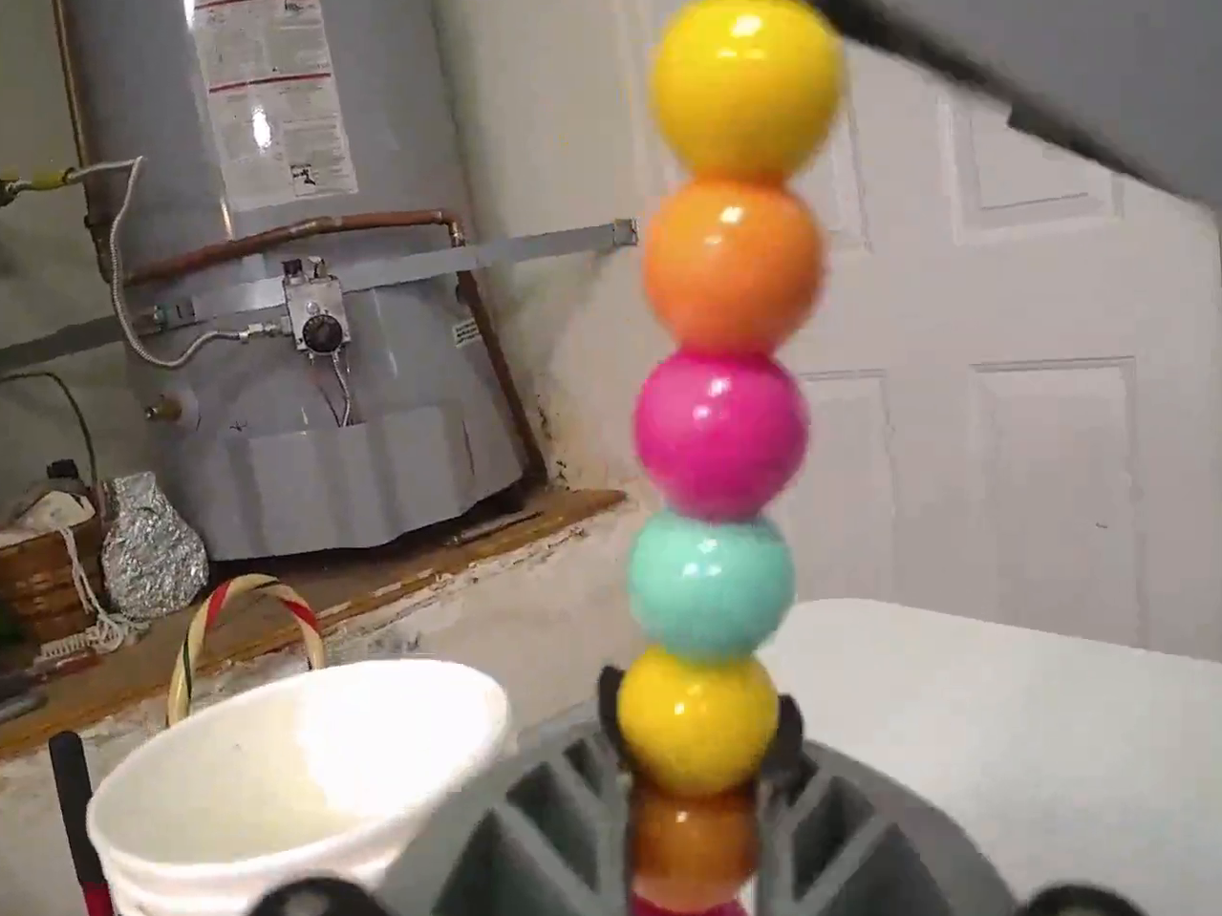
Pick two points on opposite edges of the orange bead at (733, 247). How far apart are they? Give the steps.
Actual size ≈ 1.5 cm
Edges: (731, 352), (735, 181)
Size in pixels = sqrt((735 - 731)^2 + (352 - 181)^2) = 171 px
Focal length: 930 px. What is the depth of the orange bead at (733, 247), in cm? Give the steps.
Depth = focal length * actual size / size in pixels = 930 * 1.5 / 171 = 8.2 cm
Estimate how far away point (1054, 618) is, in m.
1.291
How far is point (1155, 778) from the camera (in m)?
0.346
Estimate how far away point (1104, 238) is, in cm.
111.5
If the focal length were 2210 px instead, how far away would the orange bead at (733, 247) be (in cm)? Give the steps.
Depth = focal length * actual size / size in pixels = 2210 * 1.5 / 171 = 19.4 cm
